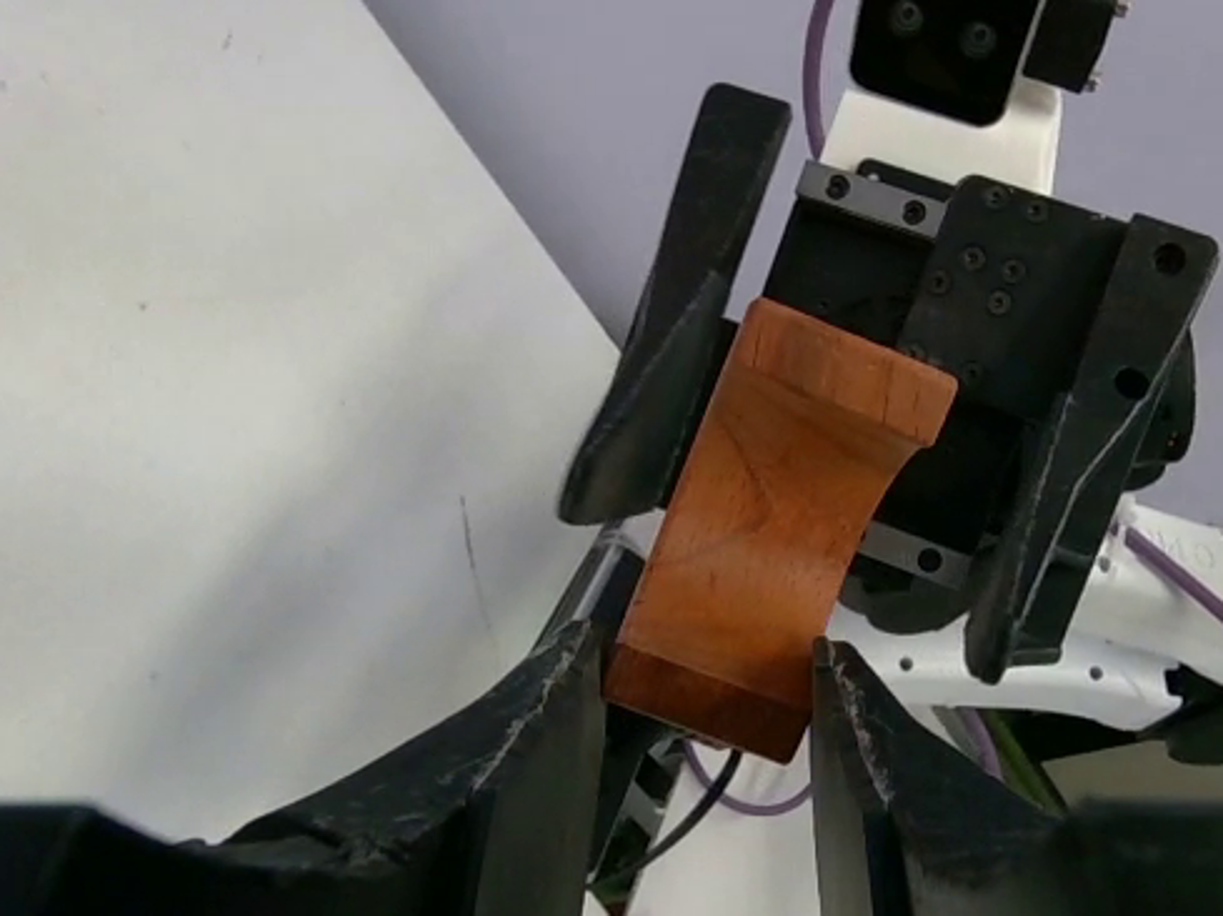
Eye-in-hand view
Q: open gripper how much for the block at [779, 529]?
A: 2.8 cm
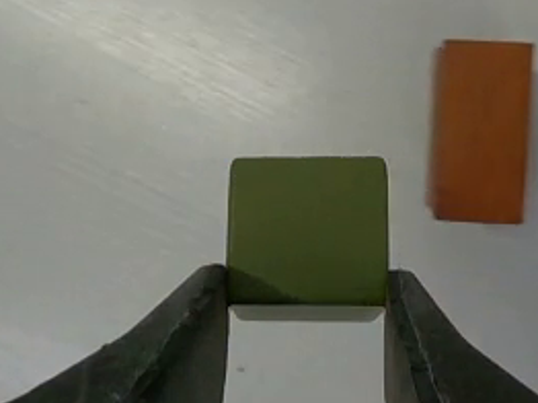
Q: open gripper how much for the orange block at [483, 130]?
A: 3.2 cm
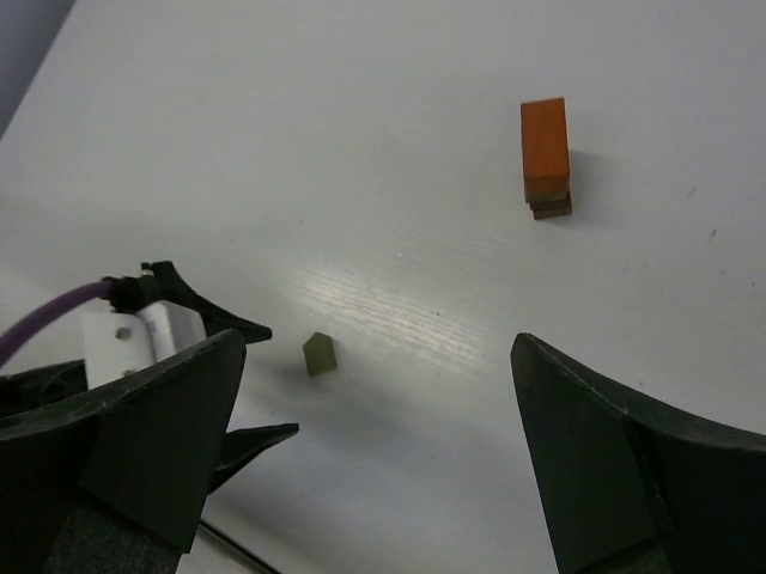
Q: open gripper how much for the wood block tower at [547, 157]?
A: 3.0 cm
